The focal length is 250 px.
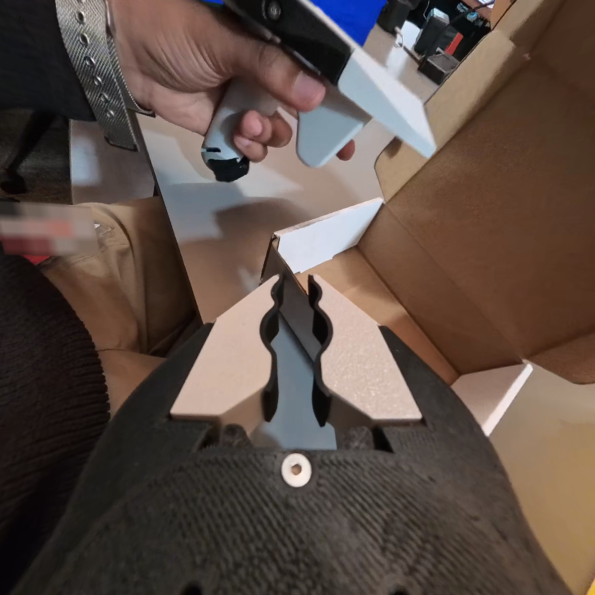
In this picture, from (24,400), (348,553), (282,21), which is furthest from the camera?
(24,400)

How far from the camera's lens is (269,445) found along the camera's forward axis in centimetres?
14.8

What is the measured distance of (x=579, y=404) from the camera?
231mm

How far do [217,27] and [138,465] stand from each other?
0.601 ft

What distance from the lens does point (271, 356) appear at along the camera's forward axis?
80 mm

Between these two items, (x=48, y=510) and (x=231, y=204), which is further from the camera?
(x=231, y=204)

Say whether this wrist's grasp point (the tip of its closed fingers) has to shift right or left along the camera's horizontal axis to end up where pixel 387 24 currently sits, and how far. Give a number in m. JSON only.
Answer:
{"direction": "right", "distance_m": 0.209}

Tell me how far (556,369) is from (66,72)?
1.075 feet

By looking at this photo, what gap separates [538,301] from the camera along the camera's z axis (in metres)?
0.150

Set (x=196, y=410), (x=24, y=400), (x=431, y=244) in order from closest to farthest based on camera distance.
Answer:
(x=196, y=410) → (x=24, y=400) → (x=431, y=244)

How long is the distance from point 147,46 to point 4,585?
0.258 m

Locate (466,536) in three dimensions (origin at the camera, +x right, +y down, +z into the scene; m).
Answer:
(0.028, 0.040, 0.042)

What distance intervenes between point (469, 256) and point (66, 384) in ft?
0.882

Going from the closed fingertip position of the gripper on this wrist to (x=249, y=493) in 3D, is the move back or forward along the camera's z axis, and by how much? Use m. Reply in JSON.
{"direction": "back", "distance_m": 0.106}

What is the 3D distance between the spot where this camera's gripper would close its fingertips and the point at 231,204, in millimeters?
115

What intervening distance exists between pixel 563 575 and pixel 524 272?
0.197 meters

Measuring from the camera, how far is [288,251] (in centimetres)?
17.1

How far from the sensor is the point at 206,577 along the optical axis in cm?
3.8

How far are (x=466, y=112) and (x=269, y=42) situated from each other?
0.370 feet

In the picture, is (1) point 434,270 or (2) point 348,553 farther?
(1) point 434,270

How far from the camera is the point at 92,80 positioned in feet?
0.472

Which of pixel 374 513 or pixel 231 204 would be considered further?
pixel 231 204

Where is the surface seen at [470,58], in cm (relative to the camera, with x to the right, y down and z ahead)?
(8.6, -11.9, 12.4)

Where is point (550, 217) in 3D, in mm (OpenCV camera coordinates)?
(141, -45, 139)

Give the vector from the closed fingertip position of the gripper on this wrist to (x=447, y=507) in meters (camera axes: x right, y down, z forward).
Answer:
(0.027, 0.052, -0.108)

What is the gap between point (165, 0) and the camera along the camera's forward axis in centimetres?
12.3

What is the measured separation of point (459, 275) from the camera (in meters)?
0.175
